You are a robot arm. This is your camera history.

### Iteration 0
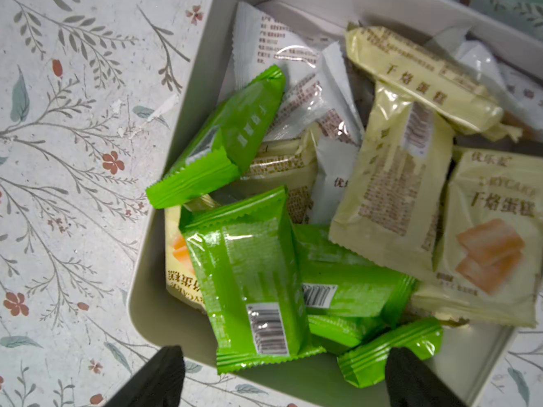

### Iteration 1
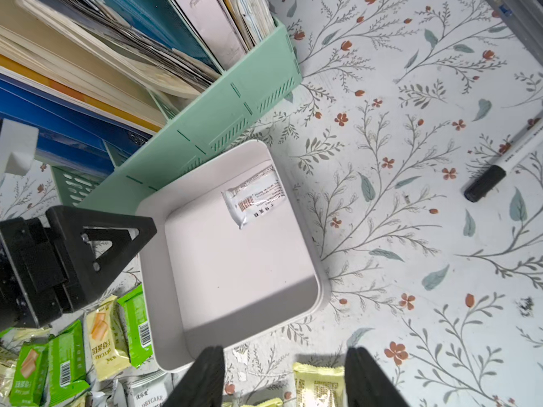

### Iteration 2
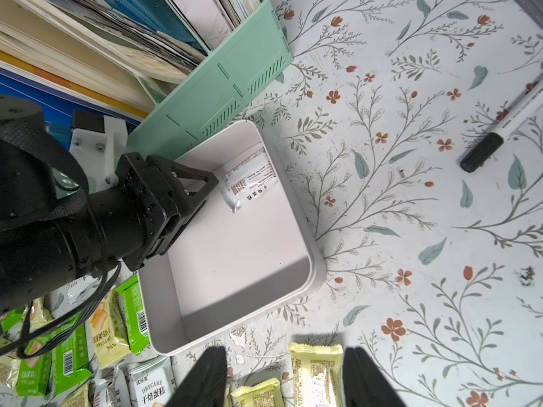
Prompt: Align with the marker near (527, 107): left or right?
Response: right

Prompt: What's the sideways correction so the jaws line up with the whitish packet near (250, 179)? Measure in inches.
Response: left 1.8

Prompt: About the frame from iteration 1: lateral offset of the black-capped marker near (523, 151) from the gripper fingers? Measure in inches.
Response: right 9.0

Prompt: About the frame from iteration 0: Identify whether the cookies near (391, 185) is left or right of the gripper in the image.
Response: right

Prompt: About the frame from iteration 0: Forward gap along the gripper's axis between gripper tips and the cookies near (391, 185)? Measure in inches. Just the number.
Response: 1.8

